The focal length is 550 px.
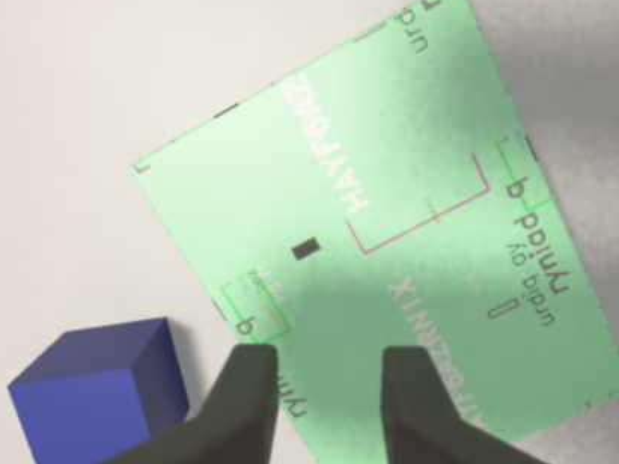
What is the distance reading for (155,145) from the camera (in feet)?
0.558

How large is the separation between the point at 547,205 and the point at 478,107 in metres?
0.033

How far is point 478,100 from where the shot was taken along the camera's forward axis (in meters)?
0.142

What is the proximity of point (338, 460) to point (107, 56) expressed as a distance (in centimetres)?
14.0

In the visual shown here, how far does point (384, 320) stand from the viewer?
15.8 cm

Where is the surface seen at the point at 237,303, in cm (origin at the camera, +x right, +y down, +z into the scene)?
(-2.1, 2.1, 15.9)

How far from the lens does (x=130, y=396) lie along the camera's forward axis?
6.02 inches

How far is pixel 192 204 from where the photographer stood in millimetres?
151

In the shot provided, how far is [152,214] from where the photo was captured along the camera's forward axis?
0.176 metres

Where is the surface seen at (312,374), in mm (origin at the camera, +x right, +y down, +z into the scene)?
(1, 43, 164)

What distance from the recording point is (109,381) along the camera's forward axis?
152 millimetres

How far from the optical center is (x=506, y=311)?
0.156 m

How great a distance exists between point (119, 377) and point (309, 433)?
0.194ft
